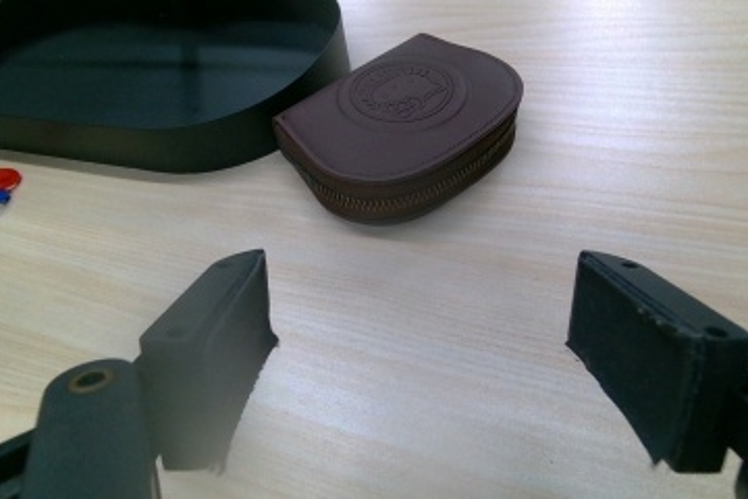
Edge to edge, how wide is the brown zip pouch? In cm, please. 10.8 centimeters
